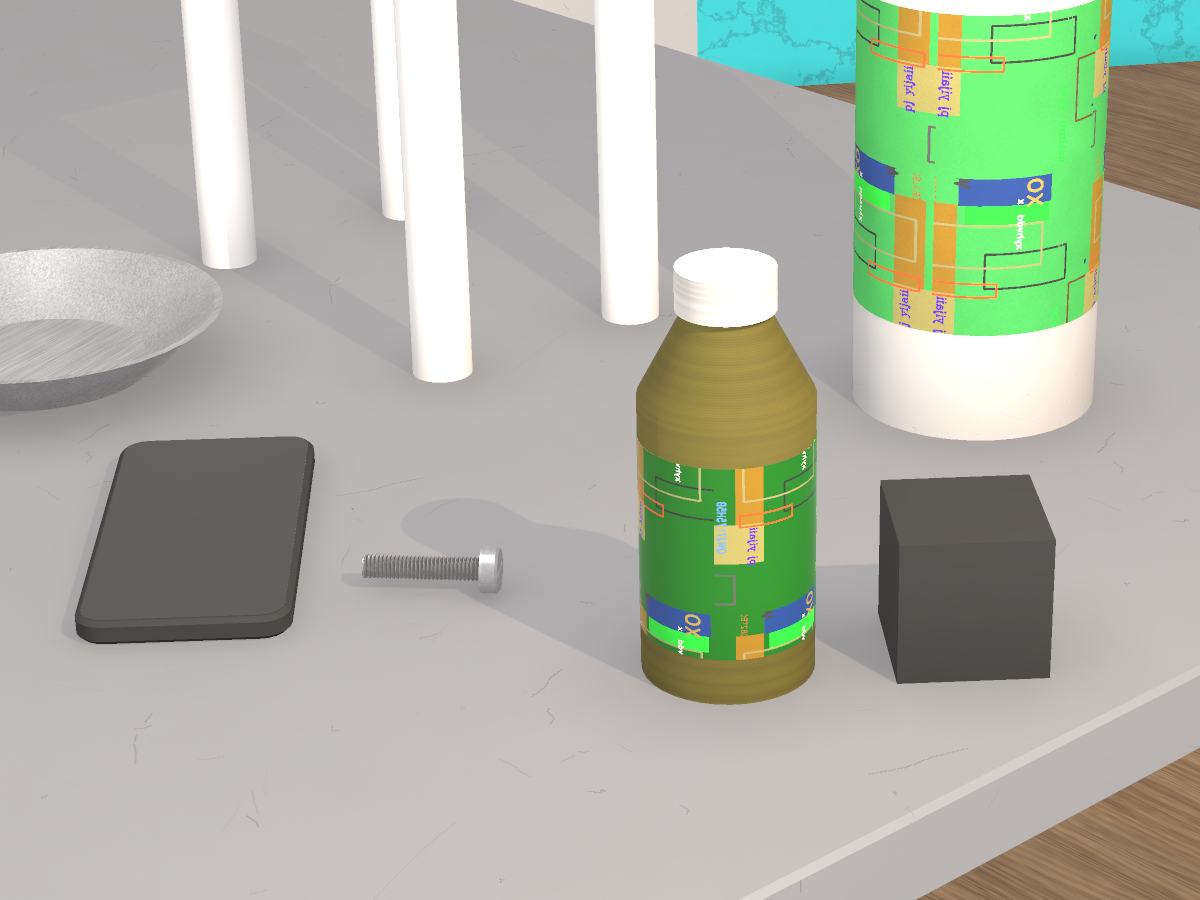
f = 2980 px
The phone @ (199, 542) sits 0.978 m from the camera.
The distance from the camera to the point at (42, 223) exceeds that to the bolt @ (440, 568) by 0.333 m.
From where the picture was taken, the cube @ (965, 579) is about 0.883 m away.
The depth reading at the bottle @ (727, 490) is 0.859 m.
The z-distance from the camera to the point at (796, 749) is 0.863 m.
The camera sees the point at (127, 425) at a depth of 1.088 m.
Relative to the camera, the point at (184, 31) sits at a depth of 1.198 m.
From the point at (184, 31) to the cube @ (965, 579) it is 0.466 m.
